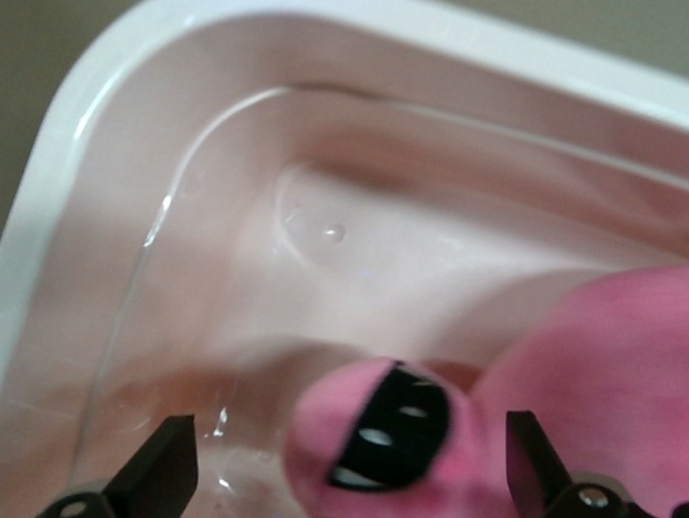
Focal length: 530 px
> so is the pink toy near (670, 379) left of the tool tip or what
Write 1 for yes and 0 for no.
0
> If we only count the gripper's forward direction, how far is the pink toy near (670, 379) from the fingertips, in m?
0.027 metres
